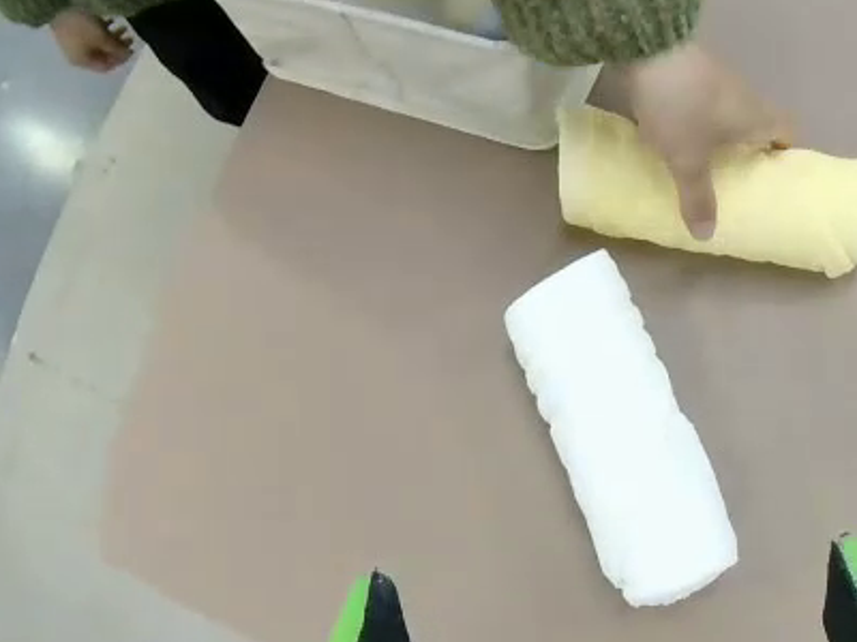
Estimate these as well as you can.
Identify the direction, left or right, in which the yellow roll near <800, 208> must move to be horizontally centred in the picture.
left
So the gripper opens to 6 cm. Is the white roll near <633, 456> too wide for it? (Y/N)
Y.
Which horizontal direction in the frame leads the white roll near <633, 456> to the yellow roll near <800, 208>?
right
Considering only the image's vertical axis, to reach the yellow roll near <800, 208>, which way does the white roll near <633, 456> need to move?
up
